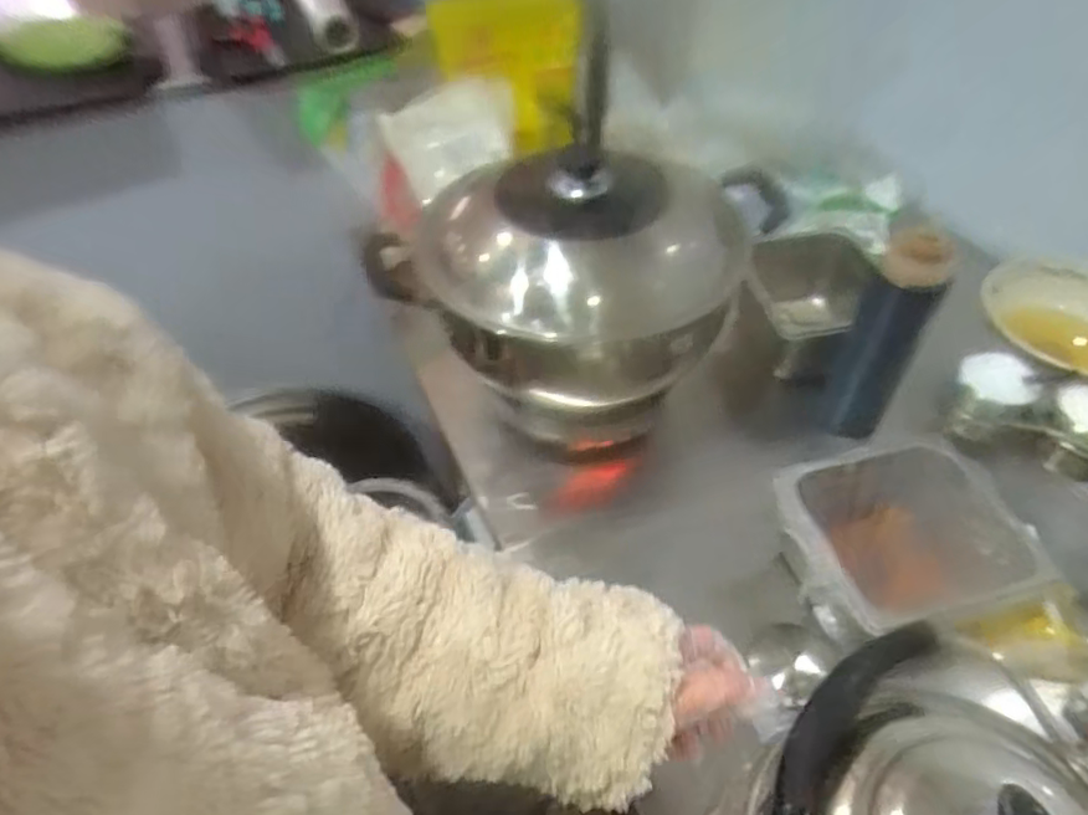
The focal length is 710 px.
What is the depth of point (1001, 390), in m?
0.688
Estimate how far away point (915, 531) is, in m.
0.556
